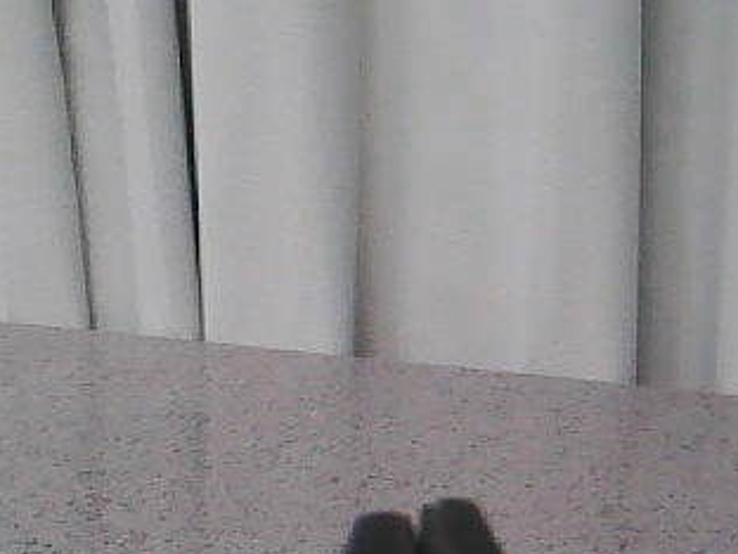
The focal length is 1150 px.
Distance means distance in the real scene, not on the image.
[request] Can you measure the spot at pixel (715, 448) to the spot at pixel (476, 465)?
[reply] Roughly 12.3cm.
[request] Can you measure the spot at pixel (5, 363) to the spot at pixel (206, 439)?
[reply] Roughly 16.3cm.
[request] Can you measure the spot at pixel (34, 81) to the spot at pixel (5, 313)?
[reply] Roughly 15.0cm.
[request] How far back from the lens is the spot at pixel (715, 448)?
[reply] Roughly 57.2cm.
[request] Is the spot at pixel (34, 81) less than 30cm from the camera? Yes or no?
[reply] No.
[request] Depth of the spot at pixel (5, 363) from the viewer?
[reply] Roughly 67.4cm.
